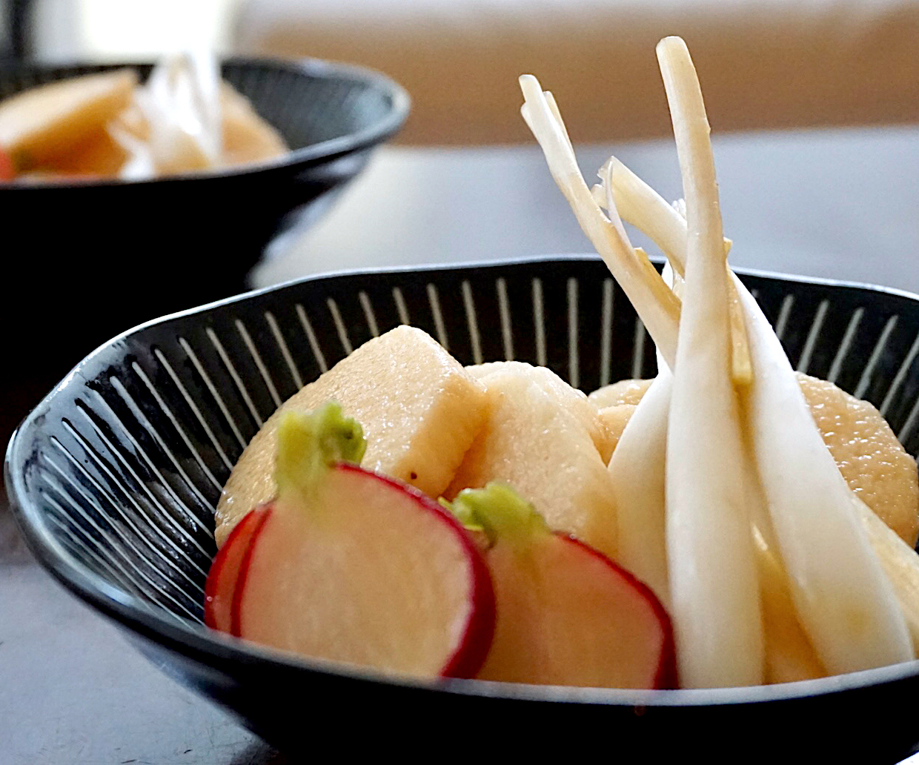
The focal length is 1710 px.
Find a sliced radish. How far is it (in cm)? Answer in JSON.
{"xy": [361, 571], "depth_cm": 18.9}
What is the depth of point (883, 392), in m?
0.27
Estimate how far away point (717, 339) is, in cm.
21.5
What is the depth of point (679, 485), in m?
0.20
